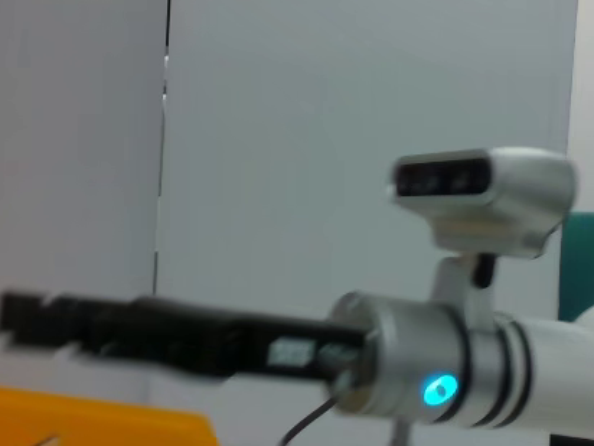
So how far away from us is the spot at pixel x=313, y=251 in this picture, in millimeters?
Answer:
855 mm
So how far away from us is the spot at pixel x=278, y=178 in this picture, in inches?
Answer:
33.9 in
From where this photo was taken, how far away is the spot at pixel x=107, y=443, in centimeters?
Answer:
55.6 cm
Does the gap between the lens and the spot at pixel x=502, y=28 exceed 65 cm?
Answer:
Yes
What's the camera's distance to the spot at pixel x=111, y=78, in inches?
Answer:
30.7 in
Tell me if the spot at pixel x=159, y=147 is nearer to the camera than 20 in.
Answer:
No
